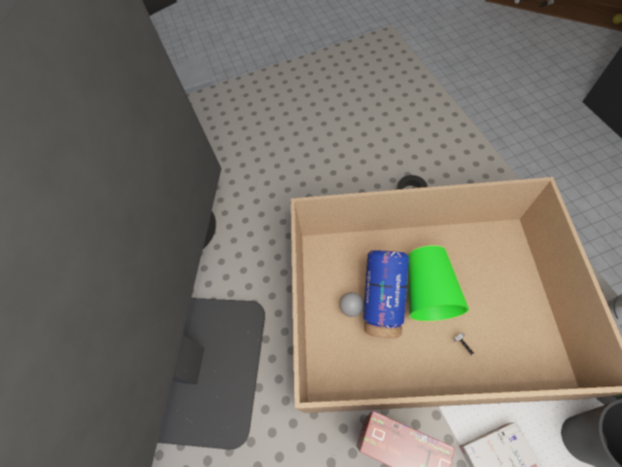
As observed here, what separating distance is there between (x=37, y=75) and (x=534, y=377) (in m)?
0.672

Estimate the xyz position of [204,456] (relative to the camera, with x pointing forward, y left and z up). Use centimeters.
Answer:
(54.2, 15.3, -32.1)

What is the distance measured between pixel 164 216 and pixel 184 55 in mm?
1902

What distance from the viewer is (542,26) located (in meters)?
1.885

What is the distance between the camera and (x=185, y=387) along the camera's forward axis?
579 millimetres

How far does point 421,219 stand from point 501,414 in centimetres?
31.7

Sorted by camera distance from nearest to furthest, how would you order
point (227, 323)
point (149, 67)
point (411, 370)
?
point (149, 67)
point (411, 370)
point (227, 323)

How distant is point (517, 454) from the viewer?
0.485 meters

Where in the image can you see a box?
[401,444]

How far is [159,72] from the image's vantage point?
16.74 inches

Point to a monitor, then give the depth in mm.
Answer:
(109,249), 346 mm

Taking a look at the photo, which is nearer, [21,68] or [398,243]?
[21,68]

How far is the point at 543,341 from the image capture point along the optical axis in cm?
57.1

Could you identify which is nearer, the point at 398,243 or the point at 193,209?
the point at 193,209

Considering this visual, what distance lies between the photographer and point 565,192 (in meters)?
1.435

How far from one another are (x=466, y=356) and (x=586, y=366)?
15.2cm

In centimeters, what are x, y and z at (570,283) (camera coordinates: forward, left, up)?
(53.7, -37.2, -7.2)

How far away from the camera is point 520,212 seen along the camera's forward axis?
0.649 metres

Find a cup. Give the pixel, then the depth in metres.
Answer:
(433, 286), 0.543 metres

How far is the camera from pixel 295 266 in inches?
21.15

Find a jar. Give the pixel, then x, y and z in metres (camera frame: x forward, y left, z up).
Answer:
(385, 293), at (0.544, -0.108, -0.086)
